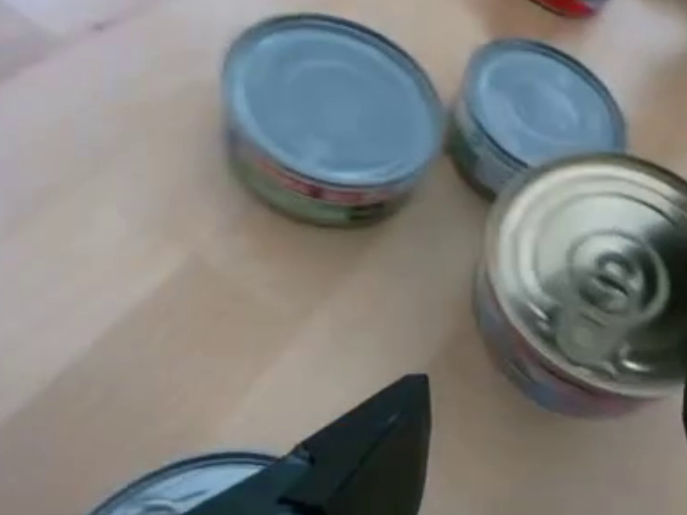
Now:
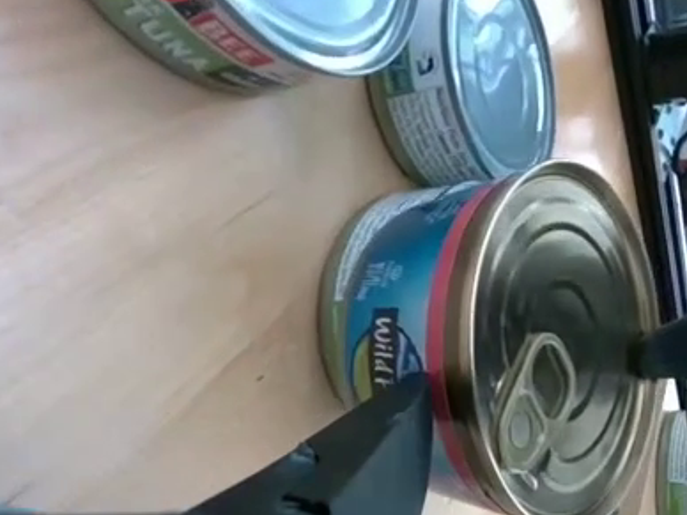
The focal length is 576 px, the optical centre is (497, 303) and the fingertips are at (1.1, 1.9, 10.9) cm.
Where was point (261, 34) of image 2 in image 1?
[352, 184]
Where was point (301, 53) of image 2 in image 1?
[384, 178]
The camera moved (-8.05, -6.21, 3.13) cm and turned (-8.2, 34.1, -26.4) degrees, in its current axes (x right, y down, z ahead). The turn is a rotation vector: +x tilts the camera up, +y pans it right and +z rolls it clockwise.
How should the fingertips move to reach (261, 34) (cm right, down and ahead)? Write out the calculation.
Match in image 1: (352, 184)
Lens distortion: small
Without the rotation = (352, 184) rotated by (8.2, -34.1, 26.4) degrees = (-10, -154)
Parallax in x = -10 − 261 = -271 px
Pixels from centre = -10 − 497 = -507 px
Depth = (focal length × move right − pixels from centre × move ahead) ÷ parallax = (576 × (-8.05) − (-507) × 3.13) ÷ (-271) = (-4636.8 − (-1586.91)) ÷ (-271) = -3049.89 ÷ (-271) = 11.3 cm
Right of the camera = (x − centre x) × depth ÷ focal length = (261 − 497) × 11.3 ÷ 576 = -4.6 cm
Down from the camera = (y − centre y) × depth ÷ focal length = (34 − 303) × 11.3 ÷ 576 = -5.3 cm
Offset = (right, down, depth) − fingertips = (-4.6, -5.3, 11.3) − (1.1, 1.9, 10.9) = (-5.7, -7.2, 0.4) cm
Between the fingers? no
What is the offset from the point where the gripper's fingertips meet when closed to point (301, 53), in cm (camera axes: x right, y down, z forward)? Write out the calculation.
Match in image 1: (384, 178)
Lens distortion: small
Without the rotation = (384, 178) rotated by (8.2, -34.1, 26.4) degrees = (50, -124)
Parallax in x = 50 − 301 = -251 px
Pixels from centre = 50 − 497 = -447 px
Depth = (focal length × move right − pixels from centre × move ahead) ÷ parallax = (576 × (-8.05) − (-447) × 3.13) ÷ (-251) = (-4636.8 − (-1399.11)) ÷ (-251) = -3237.69 ÷ (-251) = 12.9 cm
Right of the camera = (x − centre x) × depth ÷ focal length = (301 − 497) × 12.9 ÷ 576 = -4.4 cm
Down from the camera = (y − centre y) × depth ÷ focal length = (53 − 303) × 12.9 ÷ 576 = -5.6 cm
Offset = (right, down, depth) − fingertips = (-4.4, -5.6, 12.9) − (1.1, 1.9, 10.9) = (-5.5, -7.5, 2.0) cm
Between the fingers? no
